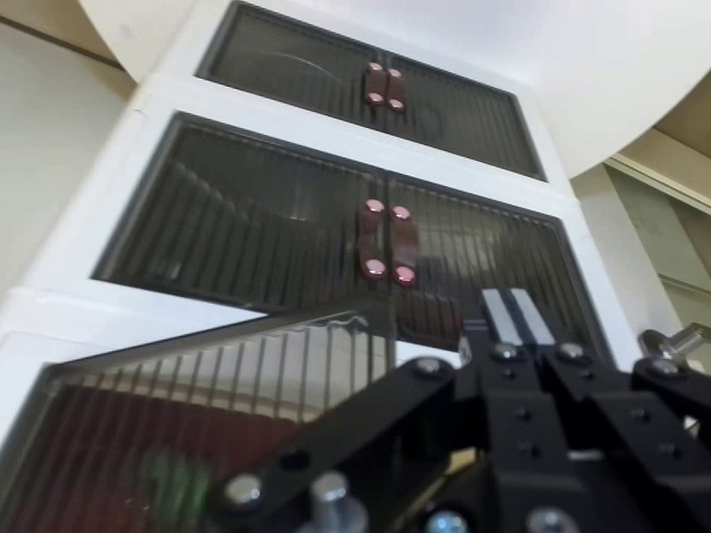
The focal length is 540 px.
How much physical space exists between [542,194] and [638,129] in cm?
34.7

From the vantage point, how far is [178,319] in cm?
35.2

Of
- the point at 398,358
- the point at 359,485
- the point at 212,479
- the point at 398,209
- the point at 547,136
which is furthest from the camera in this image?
the point at 547,136

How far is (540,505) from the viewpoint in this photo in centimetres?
7.2

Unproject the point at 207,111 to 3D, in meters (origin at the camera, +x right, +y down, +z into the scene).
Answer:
(-0.136, -0.143, 0.516)

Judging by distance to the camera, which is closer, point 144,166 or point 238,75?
point 144,166

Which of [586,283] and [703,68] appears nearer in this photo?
[586,283]

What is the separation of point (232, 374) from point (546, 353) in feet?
0.806

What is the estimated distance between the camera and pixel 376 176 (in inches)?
20.52

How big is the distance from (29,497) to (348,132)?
1.326 feet

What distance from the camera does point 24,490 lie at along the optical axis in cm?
27.4

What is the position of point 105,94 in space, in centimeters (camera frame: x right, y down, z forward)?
(-38.7, -26.9, 88.7)

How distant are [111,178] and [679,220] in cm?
148.2

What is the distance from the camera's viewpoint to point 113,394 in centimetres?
31.4

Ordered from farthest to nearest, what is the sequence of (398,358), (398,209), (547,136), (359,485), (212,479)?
(547,136), (398,209), (398,358), (212,479), (359,485)

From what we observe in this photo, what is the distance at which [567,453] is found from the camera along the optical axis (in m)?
0.086

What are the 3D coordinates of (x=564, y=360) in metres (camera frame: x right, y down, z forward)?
(0.049, 0.022, 0.124)

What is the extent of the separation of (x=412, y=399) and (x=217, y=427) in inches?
9.36

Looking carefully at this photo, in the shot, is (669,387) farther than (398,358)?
No

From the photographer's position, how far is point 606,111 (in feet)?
2.600

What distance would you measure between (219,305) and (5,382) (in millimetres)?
120

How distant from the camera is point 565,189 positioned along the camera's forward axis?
0.605 meters

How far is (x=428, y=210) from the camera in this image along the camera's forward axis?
0.510m
